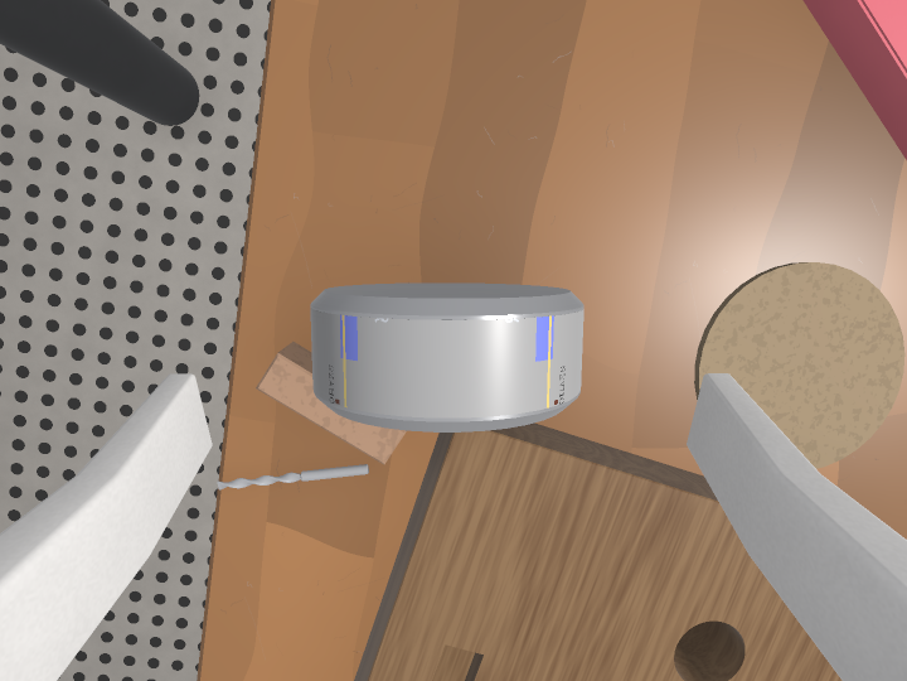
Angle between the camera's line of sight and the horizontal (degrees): 81°
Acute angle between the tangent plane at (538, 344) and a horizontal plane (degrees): 31°
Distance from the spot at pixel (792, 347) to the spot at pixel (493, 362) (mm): 156 mm
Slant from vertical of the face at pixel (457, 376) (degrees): 88°
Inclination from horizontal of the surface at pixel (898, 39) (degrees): 1°
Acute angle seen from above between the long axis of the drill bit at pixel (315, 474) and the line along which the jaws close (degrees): 5°
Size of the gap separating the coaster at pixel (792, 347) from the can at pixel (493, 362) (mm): 69 mm
